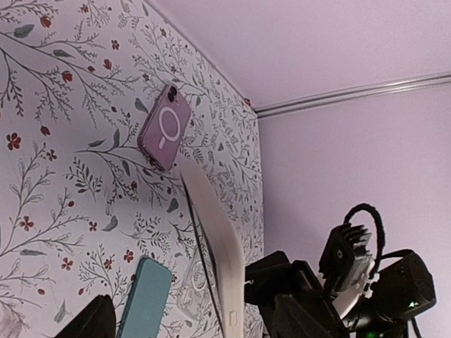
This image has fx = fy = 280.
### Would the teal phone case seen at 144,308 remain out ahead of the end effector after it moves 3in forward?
yes

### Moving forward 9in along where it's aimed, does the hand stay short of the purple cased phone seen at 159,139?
yes

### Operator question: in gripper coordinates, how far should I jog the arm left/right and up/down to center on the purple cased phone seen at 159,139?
2.0in left and 2.0in down

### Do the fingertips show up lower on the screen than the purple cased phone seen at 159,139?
yes

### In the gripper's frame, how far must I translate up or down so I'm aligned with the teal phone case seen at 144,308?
8.9in down

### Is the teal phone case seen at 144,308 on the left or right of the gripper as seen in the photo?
left

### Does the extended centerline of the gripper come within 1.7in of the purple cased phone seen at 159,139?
no

